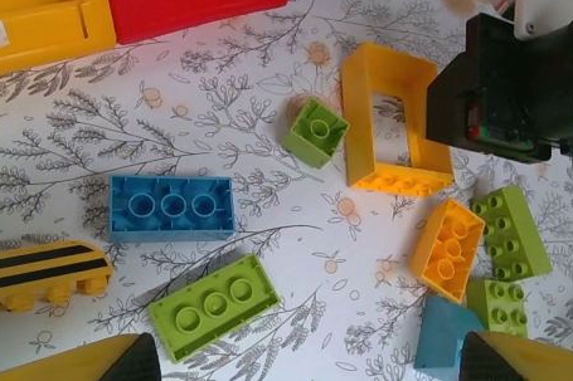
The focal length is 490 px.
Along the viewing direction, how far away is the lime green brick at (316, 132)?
31.9 cm
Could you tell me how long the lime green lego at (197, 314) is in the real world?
6.3 cm
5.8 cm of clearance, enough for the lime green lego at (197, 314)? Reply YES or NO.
YES
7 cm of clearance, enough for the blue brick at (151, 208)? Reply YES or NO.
YES
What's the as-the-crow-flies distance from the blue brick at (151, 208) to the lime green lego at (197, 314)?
6.0 cm
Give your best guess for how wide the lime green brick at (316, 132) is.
3.2 cm
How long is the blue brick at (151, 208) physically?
6.3 cm
